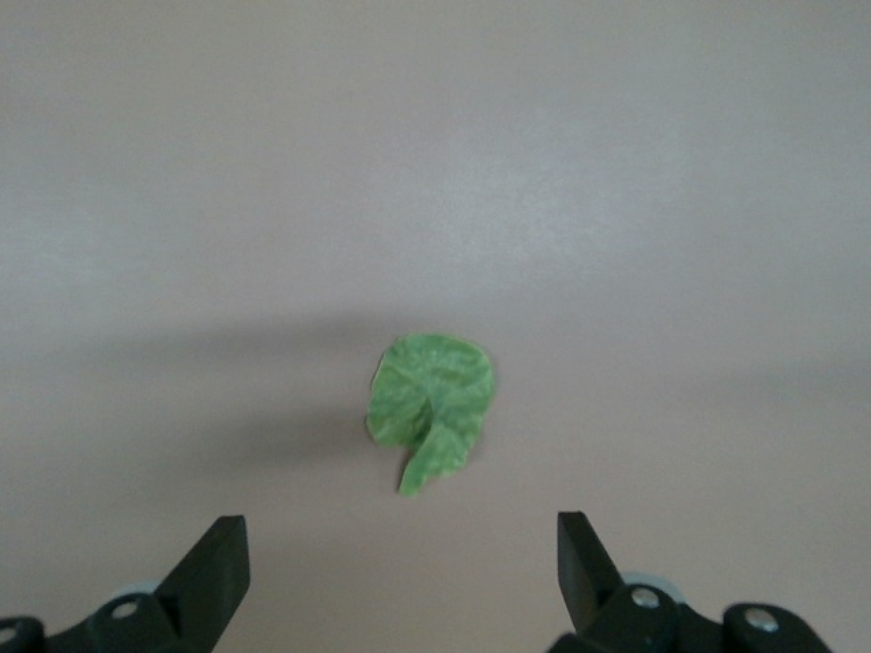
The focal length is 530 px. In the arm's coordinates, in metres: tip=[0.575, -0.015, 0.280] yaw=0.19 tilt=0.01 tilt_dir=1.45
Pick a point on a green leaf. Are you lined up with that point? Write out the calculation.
Green leaf: pixel (433, 384)
Spot straight below the gripper: (421, 366)
Offset right in the picture ≈ 0.009 m
Offset up in the picture ≈ -0.016 m
Picture right, in the arm's axes = (cos(yaw), sin(yaw)) = (cos(0.19), sin(0.19)) = (0.982, 0.189)
Picture up, in the arm's axes = (-sin(yaw), cos(yaw)) = (-0.189, 0.982)
Move = offset right × picture right + offset up × picture up = 0.009 × (0.982, 0.189) + (-0.016) × (-0.189, 0.982) = (0.012, -0.014) m
Target = tip + move = (0.575, -0.015) + (0.012, -0.014) = (0.587, -0.029) m
Length of the move = √(0.012² + (-0.014)²) = 0.018 m
Lined up (within 0.02 m)? 0.018 < 0.02, so yes
